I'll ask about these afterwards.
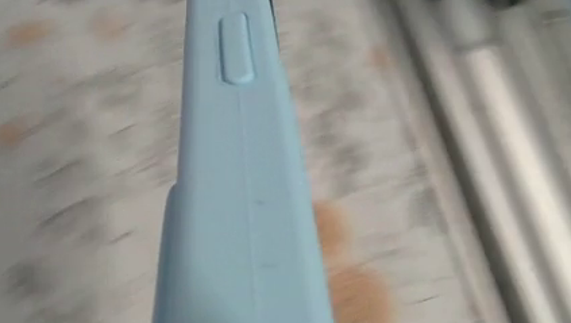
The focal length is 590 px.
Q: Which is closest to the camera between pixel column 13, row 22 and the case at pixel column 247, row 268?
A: The case at pixel column 247, row 268
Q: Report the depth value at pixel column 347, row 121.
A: 31.3 cm
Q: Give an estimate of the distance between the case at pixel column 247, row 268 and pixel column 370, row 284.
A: 23.9 cm
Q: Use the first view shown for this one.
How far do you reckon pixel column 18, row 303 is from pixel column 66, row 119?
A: 9.2 cm
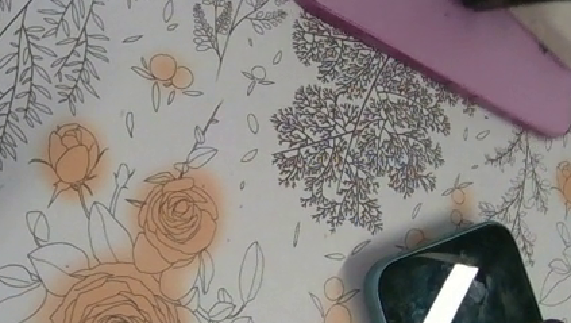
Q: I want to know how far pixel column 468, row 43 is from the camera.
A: 26.5 cm
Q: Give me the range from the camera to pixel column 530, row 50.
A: 28.2 cm
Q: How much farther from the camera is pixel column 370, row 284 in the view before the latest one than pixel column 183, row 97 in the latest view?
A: 8.6 cm
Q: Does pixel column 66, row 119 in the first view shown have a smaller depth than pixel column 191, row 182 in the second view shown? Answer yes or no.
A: No
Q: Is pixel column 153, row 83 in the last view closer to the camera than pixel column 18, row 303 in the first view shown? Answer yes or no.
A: Yes
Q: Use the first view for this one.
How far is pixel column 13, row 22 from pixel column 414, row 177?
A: 22.8 cm
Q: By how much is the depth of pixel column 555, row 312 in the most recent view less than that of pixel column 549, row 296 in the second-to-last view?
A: 4.1 cm
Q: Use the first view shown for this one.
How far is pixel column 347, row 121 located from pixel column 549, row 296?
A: 13.0 cm
